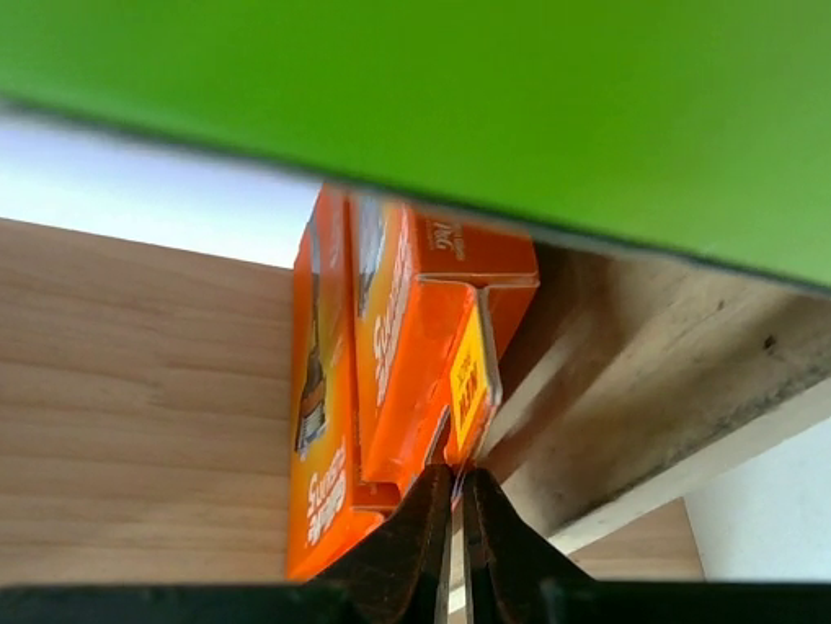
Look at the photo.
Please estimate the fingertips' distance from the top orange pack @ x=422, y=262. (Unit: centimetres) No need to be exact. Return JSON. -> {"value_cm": 5}
